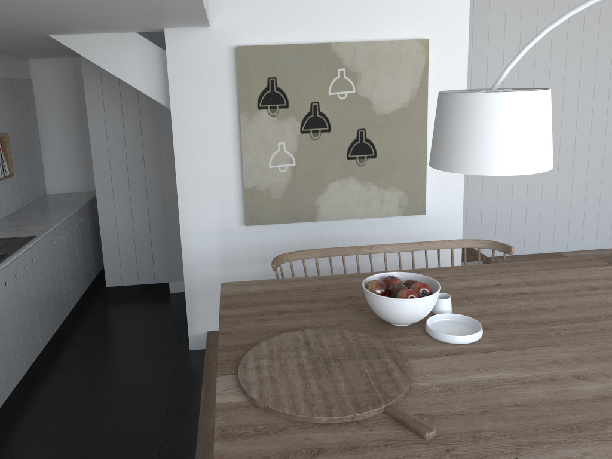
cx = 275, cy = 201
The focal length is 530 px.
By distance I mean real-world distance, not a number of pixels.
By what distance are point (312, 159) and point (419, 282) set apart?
5.56 feet

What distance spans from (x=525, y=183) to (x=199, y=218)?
3.32 metres

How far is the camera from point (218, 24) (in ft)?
11.4

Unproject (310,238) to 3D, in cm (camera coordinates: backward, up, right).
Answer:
(-383, -27, 25)

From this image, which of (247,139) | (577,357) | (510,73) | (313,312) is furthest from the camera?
(510,73)

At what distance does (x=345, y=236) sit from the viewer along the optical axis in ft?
12.6

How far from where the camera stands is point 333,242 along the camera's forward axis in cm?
386

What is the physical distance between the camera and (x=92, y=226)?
5261mm

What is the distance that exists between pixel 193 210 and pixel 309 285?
1350 millimetres

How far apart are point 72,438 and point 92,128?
270 cm

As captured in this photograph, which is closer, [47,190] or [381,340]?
[381,340]

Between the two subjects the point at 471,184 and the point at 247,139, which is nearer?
the point at 247,139

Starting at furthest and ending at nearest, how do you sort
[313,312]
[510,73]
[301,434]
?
[510,73] → [313,312] → [301,434]

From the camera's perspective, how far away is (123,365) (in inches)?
147

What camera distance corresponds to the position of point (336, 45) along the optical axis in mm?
3520

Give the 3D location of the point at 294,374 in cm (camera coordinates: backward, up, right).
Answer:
(-179, -59, 7)

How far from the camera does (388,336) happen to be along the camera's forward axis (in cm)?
207

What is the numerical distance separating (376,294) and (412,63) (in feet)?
6.79

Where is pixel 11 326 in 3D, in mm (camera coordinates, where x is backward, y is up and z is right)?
(-3281, -776, -1641)

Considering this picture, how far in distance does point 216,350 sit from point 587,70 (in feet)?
14.0

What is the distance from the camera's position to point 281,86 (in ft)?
11.6

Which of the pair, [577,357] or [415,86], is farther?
[415,86]

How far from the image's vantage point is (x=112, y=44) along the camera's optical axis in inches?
142
